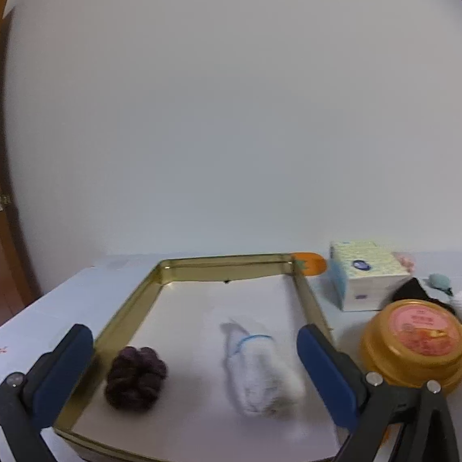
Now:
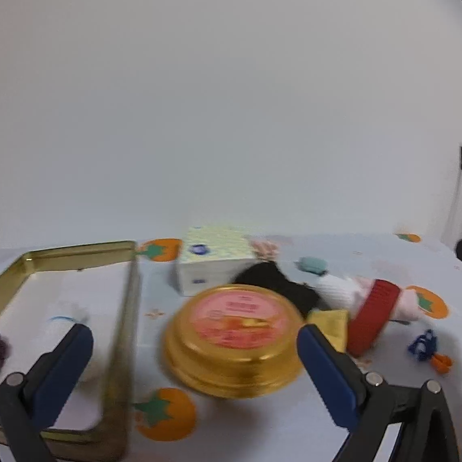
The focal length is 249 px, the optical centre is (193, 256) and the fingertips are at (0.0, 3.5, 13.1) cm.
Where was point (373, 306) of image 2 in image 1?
out of view
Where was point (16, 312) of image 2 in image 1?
[160, 326]
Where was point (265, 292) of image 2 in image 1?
[433, 306]
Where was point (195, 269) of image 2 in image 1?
[361, 285]
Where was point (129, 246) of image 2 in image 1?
[279, 259]
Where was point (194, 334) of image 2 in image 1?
[401, 345]
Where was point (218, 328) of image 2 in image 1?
[415, 339]
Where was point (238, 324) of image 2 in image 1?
[427, 335]
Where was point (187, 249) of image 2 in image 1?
[350, 265]
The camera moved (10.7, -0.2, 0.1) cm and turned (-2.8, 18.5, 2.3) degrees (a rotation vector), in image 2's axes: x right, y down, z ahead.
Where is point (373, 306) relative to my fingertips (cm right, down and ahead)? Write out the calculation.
In image 1: out of view, so can't triangulate
Estimated depth ≈ 19.4 cm
Right of the camera ≈ 17.7 cm
Down from the camera ≈ 4.9 cm
From the fingertips = (right, down, depth) − fingertips = (17.7, 4.9, 19.4) − (0.0, 3.5, 13.1) = (17.7, 1.4, 6.3) cm
Would the fingertips close on that exact spot? no
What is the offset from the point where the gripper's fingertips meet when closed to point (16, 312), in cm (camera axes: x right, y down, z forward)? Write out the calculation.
In image 1: (160, 326)
Lens distortion: too large to triangulate
Estimated depth ≈ 26.0 cm
Right of the camera ≈ -23.1 cm
Down from the camera ≈ 7.3 cm
From the fingertips = (right, down, depth) − fingertips = (-23.1, 7.3, 26.0) − (0.0, 3.5, 13.1) = (-23.1, 3.8, 12.9) cm
Would the fingertips close on that exact spot? no
